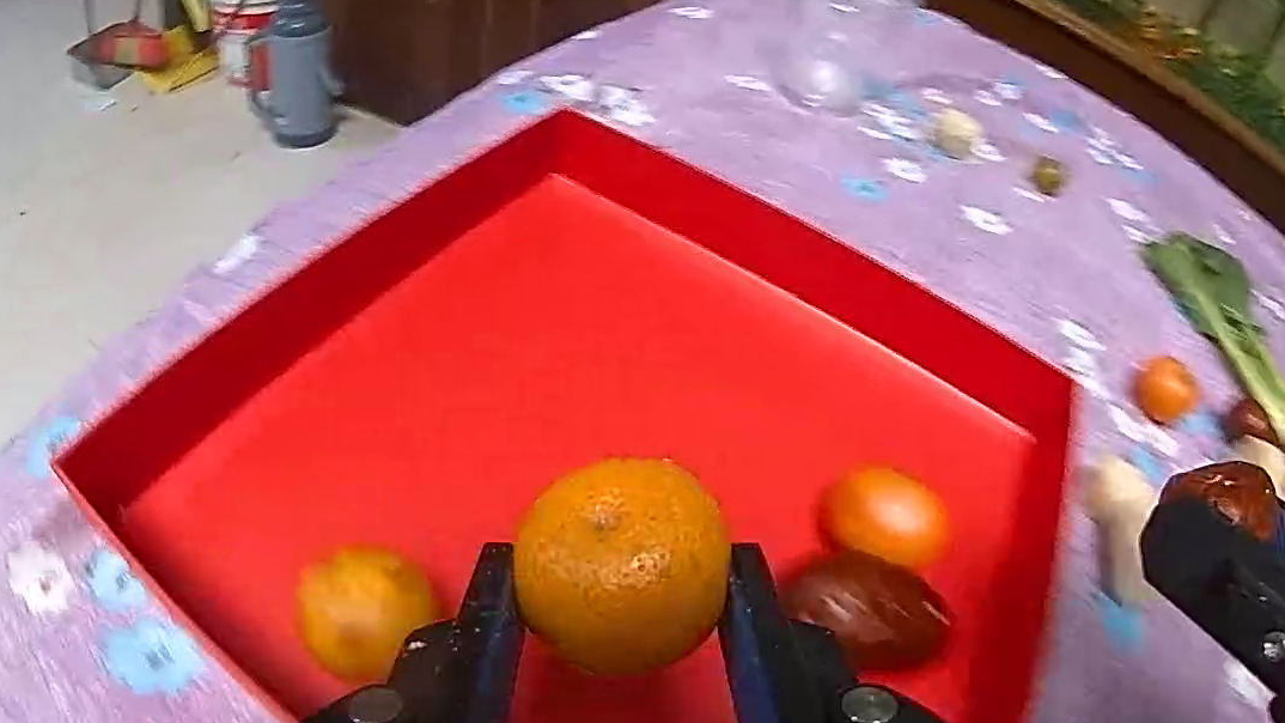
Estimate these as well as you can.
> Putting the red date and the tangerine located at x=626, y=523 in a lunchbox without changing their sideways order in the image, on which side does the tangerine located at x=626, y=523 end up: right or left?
left
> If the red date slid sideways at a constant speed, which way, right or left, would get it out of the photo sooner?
right
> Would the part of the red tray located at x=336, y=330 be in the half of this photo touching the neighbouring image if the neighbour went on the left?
yes
